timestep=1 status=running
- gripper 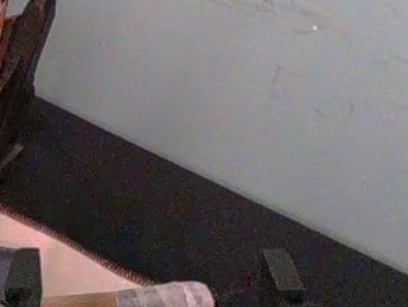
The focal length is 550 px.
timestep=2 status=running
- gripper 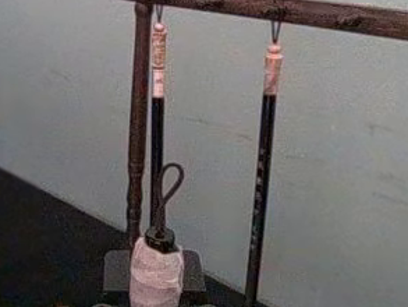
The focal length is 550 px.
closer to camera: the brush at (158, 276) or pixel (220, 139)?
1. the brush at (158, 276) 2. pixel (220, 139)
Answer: 1
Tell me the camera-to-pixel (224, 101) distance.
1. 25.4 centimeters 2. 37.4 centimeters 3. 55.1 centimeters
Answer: 3
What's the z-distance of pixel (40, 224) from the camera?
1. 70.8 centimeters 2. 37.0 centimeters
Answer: 1
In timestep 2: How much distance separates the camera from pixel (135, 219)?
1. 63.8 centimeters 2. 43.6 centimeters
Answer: 2
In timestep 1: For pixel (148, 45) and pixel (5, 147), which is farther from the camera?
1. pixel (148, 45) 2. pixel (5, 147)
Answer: 1
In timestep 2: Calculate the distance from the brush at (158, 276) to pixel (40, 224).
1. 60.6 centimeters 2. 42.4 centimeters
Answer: 1
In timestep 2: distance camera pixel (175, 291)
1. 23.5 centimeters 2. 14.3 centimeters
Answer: 2
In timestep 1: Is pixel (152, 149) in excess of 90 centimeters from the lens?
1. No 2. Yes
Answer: 1
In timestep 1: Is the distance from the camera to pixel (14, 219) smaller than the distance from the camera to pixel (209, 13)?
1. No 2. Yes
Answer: 2
